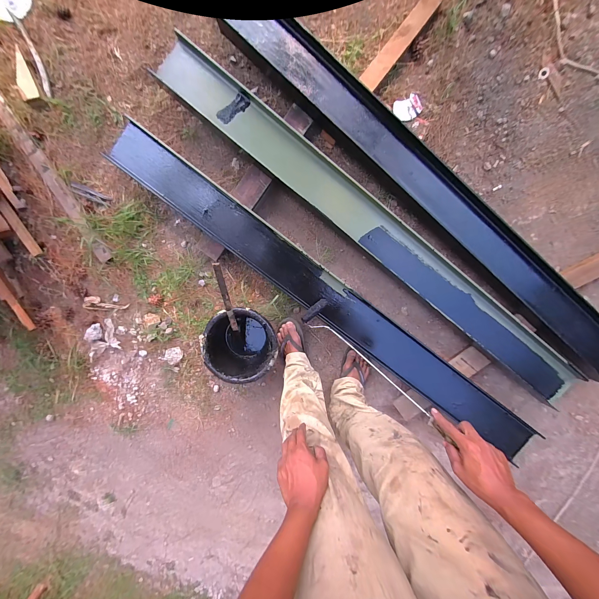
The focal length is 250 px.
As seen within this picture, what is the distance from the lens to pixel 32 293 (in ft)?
3.26

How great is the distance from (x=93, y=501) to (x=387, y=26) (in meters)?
2.22

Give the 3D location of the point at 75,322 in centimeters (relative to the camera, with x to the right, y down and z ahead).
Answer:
(-87.8, 9.1, 98.9)

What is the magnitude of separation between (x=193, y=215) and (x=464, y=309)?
39.46 inches

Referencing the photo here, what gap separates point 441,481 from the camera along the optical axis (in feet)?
1.66

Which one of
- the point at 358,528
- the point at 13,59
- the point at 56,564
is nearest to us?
the point at 358,528

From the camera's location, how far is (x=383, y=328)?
891mm

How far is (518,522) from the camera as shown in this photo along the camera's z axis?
1.316 ft

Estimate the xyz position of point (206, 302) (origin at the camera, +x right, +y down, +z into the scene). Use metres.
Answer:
(-0.363, 0.013, 0.989)

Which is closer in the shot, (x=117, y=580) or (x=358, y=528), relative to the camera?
(x=358, y=528)

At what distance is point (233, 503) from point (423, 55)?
1901 mm

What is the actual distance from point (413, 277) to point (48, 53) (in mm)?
1544

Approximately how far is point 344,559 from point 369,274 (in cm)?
78.4

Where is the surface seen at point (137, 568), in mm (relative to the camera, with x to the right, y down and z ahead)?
(-729, 1209, 1137)

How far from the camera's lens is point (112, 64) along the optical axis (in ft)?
3.00

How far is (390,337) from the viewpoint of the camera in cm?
90.1

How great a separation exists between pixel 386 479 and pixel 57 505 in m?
1.44

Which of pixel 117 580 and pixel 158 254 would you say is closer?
pixel 158 254

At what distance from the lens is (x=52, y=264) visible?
960 millimetres

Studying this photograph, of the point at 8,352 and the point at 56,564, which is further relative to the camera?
the point at 56,564

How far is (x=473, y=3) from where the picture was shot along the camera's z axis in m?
0.87

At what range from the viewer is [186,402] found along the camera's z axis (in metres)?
1.03

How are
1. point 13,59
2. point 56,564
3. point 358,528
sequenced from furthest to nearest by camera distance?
point 56,564 > point 13,59 > point 358,528
